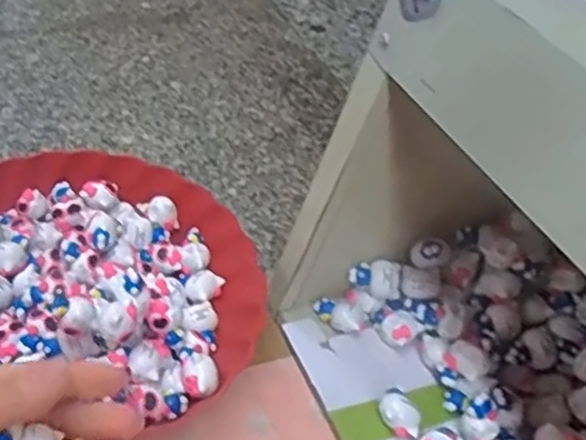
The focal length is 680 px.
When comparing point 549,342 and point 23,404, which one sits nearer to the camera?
point 23,404

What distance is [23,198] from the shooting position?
48.7 centimetres

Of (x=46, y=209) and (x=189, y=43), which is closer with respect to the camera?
(x=46, y=209)

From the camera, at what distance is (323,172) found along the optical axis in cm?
41.3

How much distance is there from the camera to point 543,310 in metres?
0.503

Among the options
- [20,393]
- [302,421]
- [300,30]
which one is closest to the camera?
[20,393]

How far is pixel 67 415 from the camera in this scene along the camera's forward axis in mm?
309

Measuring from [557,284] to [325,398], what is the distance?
0.587 ft

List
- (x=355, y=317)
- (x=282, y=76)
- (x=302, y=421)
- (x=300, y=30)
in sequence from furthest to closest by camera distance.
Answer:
1. (x=300, y=30)
2. (x=282, y=76)
3. (x=355, y=317)
4. (x=302, y=421)

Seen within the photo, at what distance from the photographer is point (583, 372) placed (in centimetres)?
48.5

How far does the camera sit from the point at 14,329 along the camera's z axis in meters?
0.400

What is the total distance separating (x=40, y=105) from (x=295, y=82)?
0.269m

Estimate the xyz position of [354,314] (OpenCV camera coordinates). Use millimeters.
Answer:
(39, 65, 491)

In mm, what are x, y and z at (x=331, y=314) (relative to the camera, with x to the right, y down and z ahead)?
(24, 66, 496)

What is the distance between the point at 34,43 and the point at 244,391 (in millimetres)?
437

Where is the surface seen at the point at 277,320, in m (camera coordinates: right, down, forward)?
(-0.013, 0.072, 0.494)

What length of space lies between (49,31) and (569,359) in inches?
22.06

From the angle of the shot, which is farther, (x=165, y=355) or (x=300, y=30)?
(x=300, y=30)

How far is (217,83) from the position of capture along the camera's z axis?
0.696 metres

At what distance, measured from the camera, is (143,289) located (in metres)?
0.415

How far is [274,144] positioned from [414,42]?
0.327 metres

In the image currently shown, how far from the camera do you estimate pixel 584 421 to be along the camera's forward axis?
1.587 ft

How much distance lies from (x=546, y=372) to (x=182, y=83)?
409 mm
